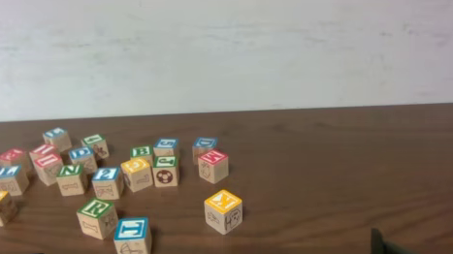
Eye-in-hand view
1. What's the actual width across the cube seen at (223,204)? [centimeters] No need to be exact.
4
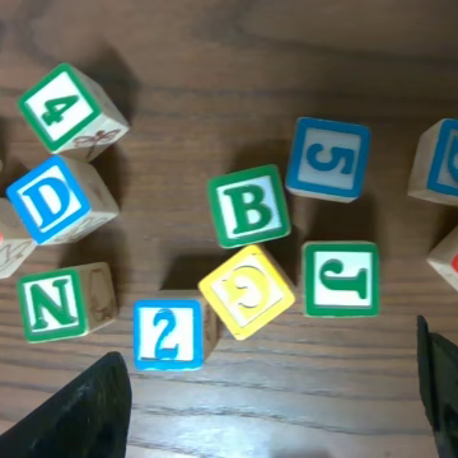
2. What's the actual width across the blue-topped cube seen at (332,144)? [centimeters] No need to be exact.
3
